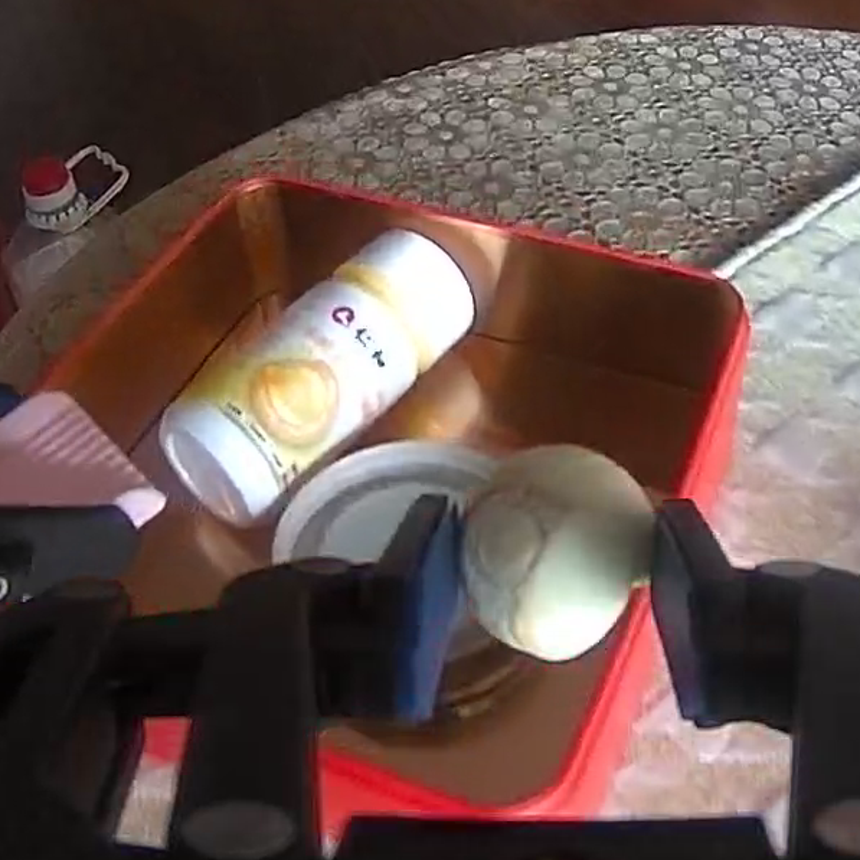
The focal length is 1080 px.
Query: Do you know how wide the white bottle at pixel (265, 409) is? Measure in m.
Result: 0.041 m
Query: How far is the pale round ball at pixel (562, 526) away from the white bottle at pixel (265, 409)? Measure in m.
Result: 0.187 m
